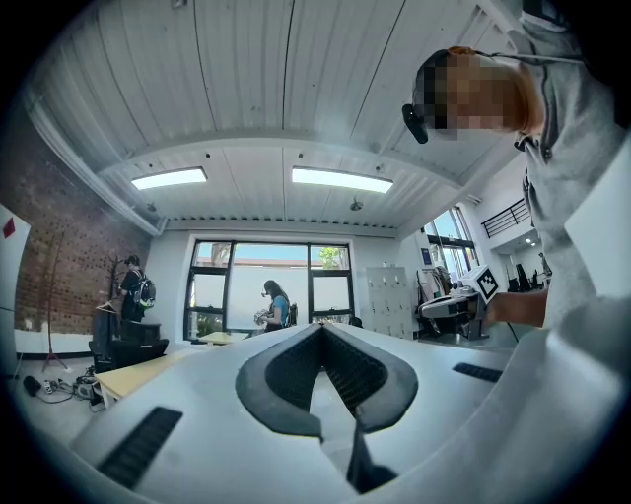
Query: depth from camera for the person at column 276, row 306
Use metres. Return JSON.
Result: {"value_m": 1.70}
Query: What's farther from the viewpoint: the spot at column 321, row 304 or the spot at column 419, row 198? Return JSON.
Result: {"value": "spot at column 321, row 304"}
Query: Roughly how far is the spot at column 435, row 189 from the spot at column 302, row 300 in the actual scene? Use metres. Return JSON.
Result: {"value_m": 3.12}
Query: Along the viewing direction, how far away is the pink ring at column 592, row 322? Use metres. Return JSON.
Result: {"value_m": null}
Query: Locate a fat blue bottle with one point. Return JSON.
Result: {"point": null}
